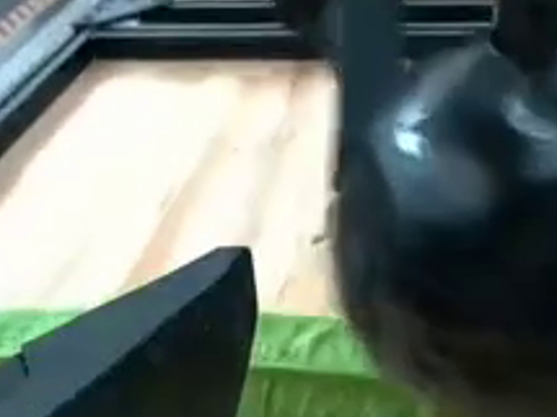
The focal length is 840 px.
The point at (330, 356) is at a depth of 12.0 inches.
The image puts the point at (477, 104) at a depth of 4.1 inches.
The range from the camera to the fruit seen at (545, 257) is 3.9 inches.
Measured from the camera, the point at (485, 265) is 3.9 inches away.
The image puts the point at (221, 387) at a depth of 3.9 inches.
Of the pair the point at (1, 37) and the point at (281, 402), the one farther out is the point at (1, 37).
